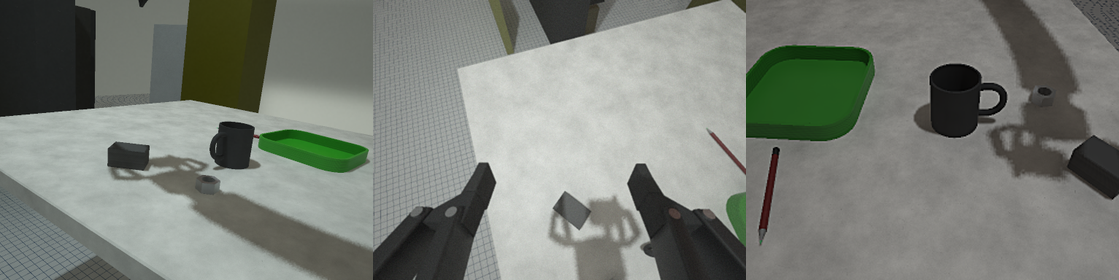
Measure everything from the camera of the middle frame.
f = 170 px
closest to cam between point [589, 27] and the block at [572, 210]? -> The block at [572, 210] is closer to the camera.
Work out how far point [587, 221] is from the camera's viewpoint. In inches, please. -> Somewhere near 13.4 in.
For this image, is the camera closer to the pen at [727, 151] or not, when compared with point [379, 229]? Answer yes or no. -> yes
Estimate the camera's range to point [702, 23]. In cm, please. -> It's 56.0 cm away.
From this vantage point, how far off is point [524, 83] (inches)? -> Depth: 18.1 in.
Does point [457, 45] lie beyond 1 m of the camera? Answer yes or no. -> yes
